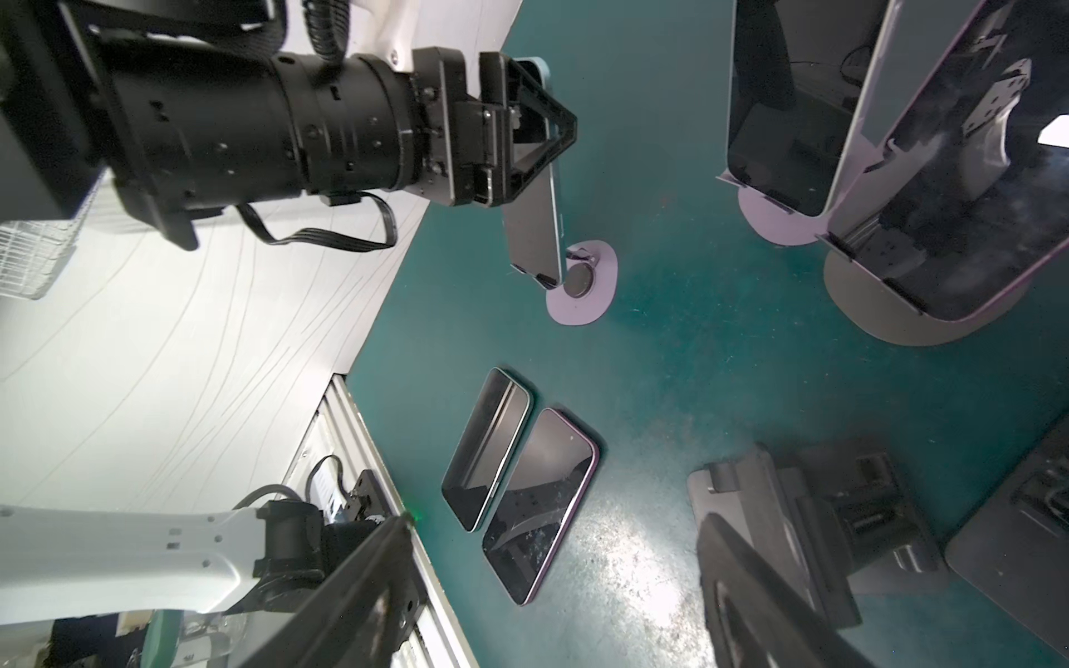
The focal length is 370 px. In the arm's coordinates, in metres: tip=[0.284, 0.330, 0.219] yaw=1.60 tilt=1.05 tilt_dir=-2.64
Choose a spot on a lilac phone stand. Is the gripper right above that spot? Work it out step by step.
Lilac phone stand: at (583, 293)
Spot straight below the gripper: (739, 512)
Gap right in the picture ≈ -0.106 m
Gap up in the picture ≈ 0.180 m
Picture right, in the arm's axes = (cos(yaw), sin(yaw)) = (cos(1.60), sin(1.60)) = (-0.029, 1.000)
Picture up, in the arm's axes = (-sin(yaw), cos(yaw)) = (-1.000, -0.029)
Move = gap right · picture right + gap up · picture up = -0.106 · (-0.029, 1.000) + 0.180 · (-1.000, -0.029) = (-0.177, -0.111) m
New position = tip + move = (0.284, 0.330) + (-0.177, -0.111) = (0.107, 0.219) m
Distance to move = √((-0.177)² + (-0.111)²) = 0.209 m
Lined up (within 0.02 m)? 0.209 ≥ 0.02, so no
